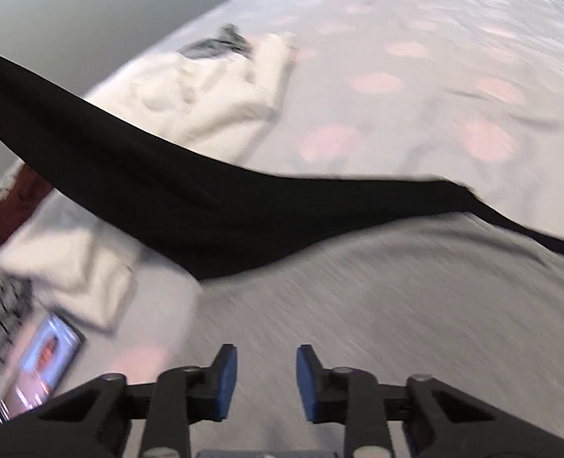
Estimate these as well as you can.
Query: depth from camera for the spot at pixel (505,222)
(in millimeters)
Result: 276
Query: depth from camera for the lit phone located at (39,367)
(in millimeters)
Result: 290
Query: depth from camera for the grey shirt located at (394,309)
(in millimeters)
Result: 255
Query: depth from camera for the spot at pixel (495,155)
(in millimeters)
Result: 332
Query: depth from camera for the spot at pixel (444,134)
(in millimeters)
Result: 368
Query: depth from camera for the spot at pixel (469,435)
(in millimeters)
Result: 56
